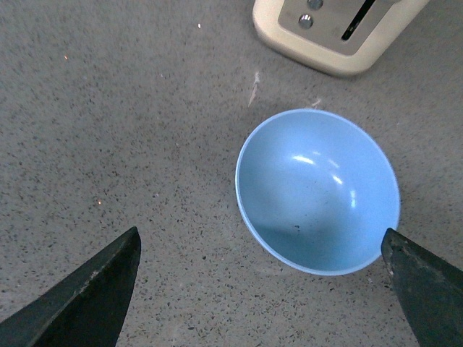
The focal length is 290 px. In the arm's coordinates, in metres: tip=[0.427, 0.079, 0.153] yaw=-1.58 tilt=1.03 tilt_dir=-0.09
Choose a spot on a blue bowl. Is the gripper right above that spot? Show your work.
Blue bowl: pixel (317, 189)
Going straight down, the gripper lands at: (212, 291)
Gap right in the image: about 0.096 m
Gap up in the image: about 0.095 m
Image right, in the arm's axes = (cos(yaw), sin(yaw)) = (cos(-1.58), sin(-1.58)) = (-0.009, -1.000)
Image up, in the arm's axes = (-sin(yaw), cos(yaw)) = (1.000, -0.009)
Move = gap right * image right + gap up * image up = 0.096 * (-0.009, -1.000) + 0.095 * (1.000, -0.009) = (0.094, -0.097) m
Target = tip + move = (0.427, 0.079) + (0.094, -0.097) = (0.521, -0.018) m
Distance to move = sqrt(0.094^2 + (-0.097)^2) = 0.135 m
Lined up (within 0.02 m)? 0.135 >= 0.02, so no
